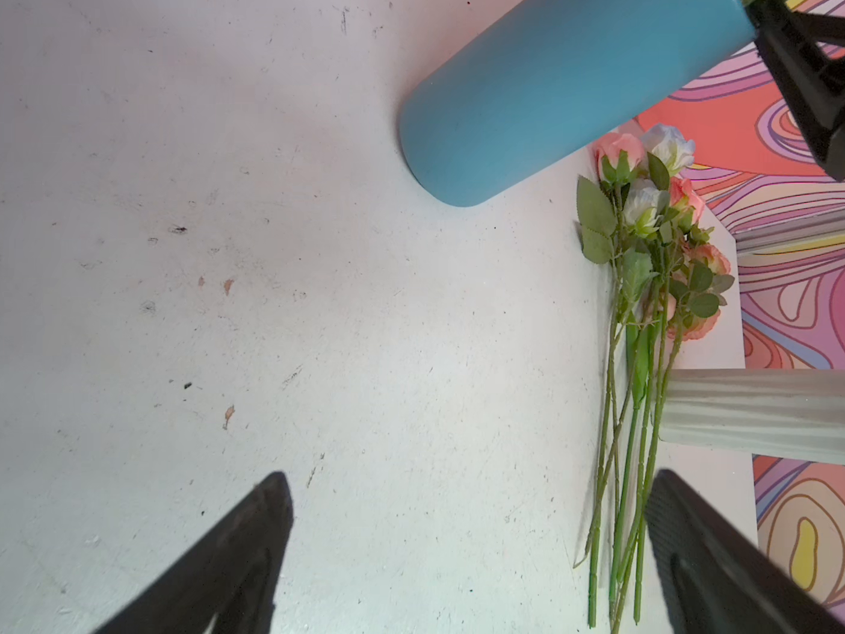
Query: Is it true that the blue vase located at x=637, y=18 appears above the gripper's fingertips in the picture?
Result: yes
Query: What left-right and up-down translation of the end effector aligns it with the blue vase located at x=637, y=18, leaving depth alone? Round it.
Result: 3 inches to the right; 4 inches up
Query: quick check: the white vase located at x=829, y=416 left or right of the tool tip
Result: right
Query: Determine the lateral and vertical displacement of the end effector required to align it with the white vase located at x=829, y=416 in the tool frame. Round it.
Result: 13 inches to the right; 7 inches down
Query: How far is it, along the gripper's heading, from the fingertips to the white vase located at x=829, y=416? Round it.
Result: about 8 inches
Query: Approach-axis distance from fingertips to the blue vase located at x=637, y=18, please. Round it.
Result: about 6 inches
